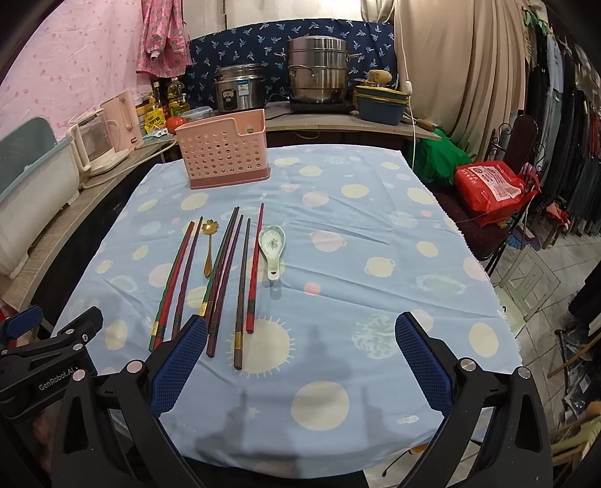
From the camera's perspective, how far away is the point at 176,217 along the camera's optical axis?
396mm

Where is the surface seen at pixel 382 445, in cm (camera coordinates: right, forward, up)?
(6.9, 14.0, -16.7)

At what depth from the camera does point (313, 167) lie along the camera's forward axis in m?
0.504

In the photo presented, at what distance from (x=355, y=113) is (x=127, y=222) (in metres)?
0.986

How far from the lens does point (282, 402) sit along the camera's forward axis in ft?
0.579

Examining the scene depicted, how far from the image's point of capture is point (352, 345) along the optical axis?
0.705 ft

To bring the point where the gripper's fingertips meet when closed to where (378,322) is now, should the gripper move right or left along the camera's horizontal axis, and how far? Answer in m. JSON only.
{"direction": "right", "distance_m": 0.080}

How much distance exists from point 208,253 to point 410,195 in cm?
37.7

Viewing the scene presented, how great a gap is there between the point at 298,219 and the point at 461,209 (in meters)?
0.889

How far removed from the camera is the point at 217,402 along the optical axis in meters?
0.174

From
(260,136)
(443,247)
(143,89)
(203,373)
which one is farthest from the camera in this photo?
(143,89)

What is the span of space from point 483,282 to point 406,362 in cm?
17.9

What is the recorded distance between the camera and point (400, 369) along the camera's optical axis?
0.629ft

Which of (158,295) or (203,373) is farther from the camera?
(158,295)

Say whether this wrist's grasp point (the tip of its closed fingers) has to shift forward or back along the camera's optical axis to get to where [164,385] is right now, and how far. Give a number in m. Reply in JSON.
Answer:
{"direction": "back", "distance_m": 0.067}

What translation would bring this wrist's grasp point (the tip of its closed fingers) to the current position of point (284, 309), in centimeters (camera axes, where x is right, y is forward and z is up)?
(-2.0, 11.9, -2.6)

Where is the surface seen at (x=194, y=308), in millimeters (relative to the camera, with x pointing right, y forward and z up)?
(-129, 252, -67)

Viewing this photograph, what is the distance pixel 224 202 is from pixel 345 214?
0.223 meters

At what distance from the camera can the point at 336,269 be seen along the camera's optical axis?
0.941ft

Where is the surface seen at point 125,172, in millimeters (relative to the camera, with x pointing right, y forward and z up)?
(-500, 489, 225)

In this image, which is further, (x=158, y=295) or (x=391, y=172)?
(x=391, y=172)

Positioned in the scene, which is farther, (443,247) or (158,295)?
(443,247)

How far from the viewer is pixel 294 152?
581mm

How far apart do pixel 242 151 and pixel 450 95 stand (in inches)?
48.01

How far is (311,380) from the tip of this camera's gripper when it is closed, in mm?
103

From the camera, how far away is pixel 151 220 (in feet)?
1.290

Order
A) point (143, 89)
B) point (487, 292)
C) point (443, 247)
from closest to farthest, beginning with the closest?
point (487, 292) → point (443, 247) → point (143, 89)
